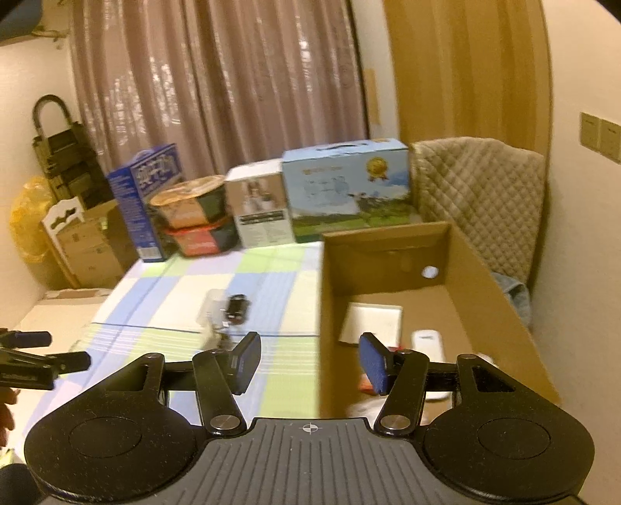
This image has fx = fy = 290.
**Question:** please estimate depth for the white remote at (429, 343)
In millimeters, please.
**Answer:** 381 mm

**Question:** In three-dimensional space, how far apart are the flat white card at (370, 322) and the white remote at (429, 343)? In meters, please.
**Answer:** 0.103 m

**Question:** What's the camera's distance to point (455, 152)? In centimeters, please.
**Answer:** 63.6 cm

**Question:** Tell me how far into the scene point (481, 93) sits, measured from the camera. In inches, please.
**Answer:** 22.2 in

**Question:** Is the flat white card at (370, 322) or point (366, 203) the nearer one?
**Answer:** The flat white card at (370, 322)

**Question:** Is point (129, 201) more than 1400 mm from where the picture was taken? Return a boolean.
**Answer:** False

